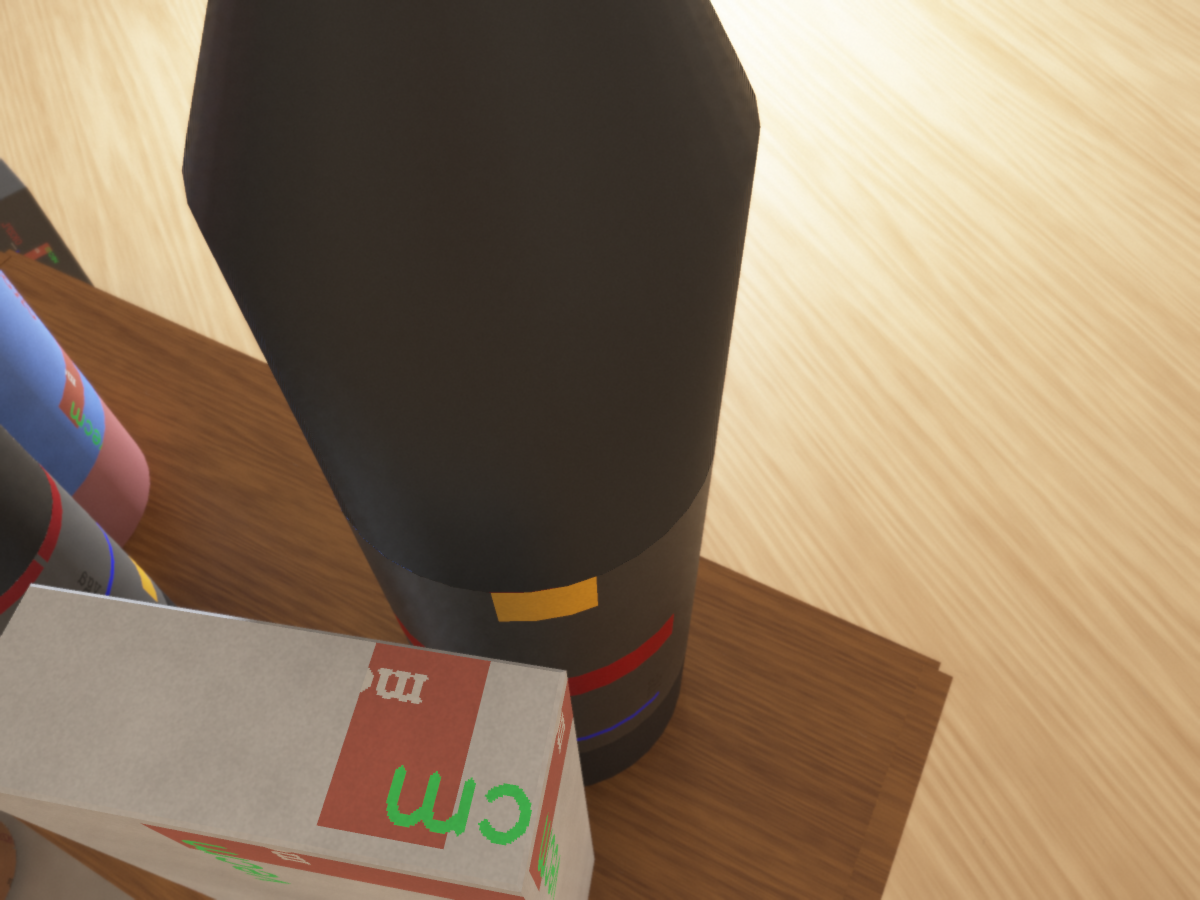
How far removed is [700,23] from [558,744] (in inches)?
4.55

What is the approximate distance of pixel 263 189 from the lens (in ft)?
0.381

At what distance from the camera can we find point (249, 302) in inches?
5.15

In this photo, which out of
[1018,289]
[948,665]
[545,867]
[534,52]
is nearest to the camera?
[534,52]

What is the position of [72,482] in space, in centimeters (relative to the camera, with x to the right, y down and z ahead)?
(-18.9, 1.2, 33.2)

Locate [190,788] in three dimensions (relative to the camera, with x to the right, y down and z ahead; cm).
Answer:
(-6.5, 5.4, 14.7)

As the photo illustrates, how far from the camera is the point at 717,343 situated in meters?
0.155

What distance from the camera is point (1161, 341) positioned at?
3.447 ft

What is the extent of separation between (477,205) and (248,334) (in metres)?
1.062

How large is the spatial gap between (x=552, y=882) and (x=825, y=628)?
7.34 inches

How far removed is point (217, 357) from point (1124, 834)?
78.3 centimetres

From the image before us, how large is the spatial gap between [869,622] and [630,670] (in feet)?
2.252

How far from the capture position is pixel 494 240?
113mm

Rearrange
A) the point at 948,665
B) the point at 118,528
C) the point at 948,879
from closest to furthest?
the point at 118,528 → the point at 948,879 → the point at 948,665

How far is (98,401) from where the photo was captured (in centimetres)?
35.4

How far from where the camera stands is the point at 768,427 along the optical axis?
3.271ft

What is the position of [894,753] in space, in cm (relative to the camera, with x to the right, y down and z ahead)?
(10.0, 10.3, 31.5)

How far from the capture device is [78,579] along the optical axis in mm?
253

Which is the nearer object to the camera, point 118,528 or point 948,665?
point 118,528

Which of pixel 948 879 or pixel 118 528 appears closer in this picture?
pixel 118 528

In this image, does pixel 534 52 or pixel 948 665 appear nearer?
pixel 534 52

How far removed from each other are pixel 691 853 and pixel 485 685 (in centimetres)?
17.8

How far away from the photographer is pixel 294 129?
11.0 cm
